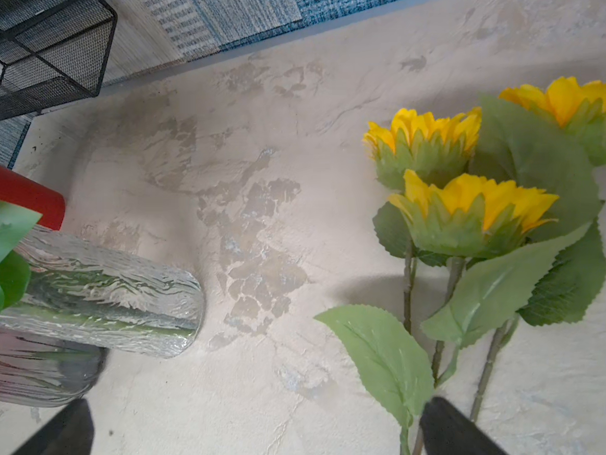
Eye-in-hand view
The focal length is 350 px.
the big leaf at 386,353 lateral offset from jaws (centimeters; count right as positive): 8.6
the big leaf at 386,353 depth estimate (centimeters): 23.8
